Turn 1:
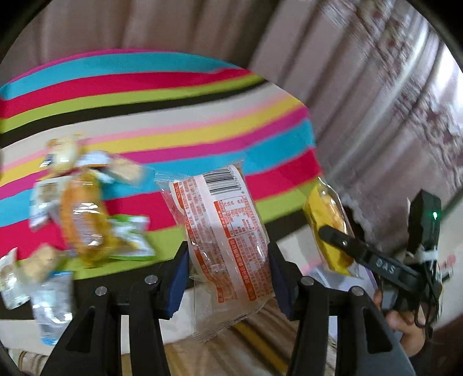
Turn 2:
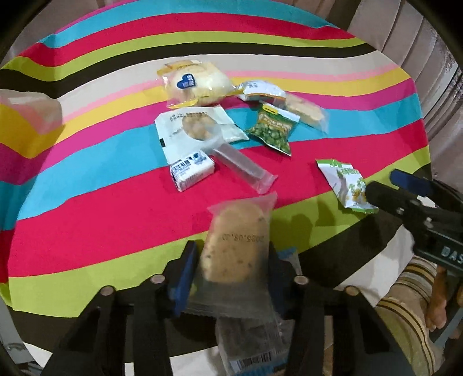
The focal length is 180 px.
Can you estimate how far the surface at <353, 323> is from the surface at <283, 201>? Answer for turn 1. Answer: 293 millimeters
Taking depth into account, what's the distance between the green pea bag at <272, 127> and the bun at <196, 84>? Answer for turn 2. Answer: 94 millimeters
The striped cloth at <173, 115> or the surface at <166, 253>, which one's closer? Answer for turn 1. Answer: The surface at <166, 253>
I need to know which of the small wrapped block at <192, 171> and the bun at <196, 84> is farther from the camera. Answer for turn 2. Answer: The bun
